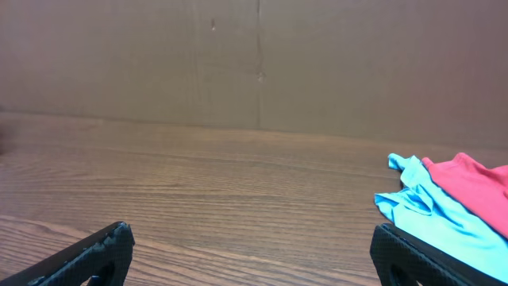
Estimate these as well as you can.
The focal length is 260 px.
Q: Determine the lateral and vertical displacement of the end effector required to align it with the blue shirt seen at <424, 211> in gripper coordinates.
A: 24.1 centimeters right and 16.6 centimeters down
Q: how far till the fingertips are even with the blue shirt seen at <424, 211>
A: approximately 21.5 centimeters
